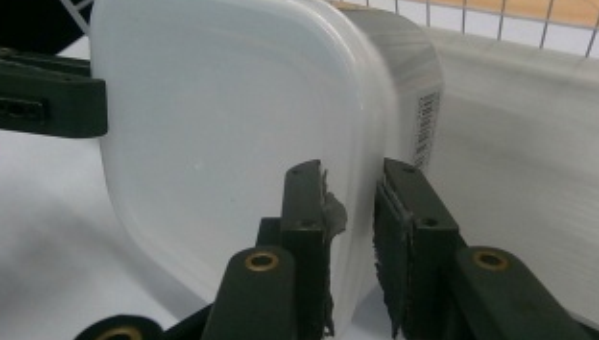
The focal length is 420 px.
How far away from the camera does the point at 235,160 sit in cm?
14.5

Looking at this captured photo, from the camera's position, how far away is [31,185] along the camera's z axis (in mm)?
318

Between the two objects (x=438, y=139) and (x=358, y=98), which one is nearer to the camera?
(x=358, y=98)

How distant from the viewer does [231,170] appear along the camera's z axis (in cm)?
14.9

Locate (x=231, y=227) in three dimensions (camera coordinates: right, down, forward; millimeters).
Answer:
(-26, 22, 160)

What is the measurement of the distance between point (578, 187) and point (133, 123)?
0.20m

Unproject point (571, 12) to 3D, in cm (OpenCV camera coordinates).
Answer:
(20.8, -12.1, 31.0)

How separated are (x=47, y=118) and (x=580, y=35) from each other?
0.31m

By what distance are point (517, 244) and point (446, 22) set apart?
0.643ft

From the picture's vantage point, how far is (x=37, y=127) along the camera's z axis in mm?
174

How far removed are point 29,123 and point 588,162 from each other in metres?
0.25

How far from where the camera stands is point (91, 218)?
0.28 m

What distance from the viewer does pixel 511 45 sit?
0.26m

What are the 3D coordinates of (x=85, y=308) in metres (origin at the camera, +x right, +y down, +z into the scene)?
(-0.120, 0.078, 0.238)

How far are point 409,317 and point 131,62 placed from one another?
0.14m

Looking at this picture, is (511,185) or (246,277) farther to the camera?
(511,185)

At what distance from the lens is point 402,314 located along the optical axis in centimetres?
7.7

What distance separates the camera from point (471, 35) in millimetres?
275

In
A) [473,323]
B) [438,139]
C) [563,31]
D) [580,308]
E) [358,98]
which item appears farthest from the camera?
[563,31]

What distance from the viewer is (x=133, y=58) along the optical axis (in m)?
0.17

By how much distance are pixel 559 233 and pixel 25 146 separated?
15.16 inches

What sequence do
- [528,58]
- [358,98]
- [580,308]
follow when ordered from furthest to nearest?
[528,58] → [580,308] → [358,98]

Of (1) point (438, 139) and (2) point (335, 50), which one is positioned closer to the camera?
(2) point (335, 50)
